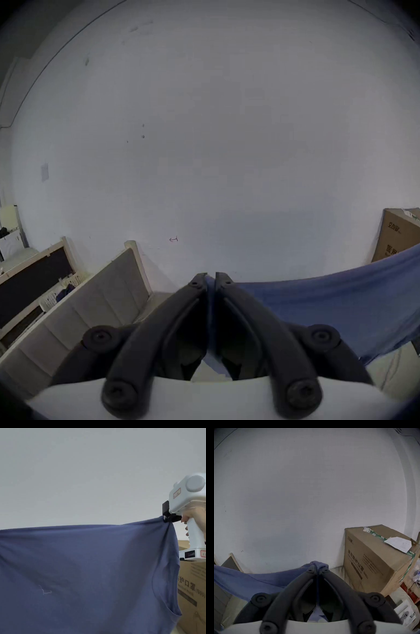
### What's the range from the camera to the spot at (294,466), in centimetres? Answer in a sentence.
I'd estimate 53.2 centimeters.

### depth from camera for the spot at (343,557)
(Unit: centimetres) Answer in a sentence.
That's 91.0 centimeters.

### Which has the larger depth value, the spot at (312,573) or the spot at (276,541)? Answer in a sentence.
It's the spot at (276,541).

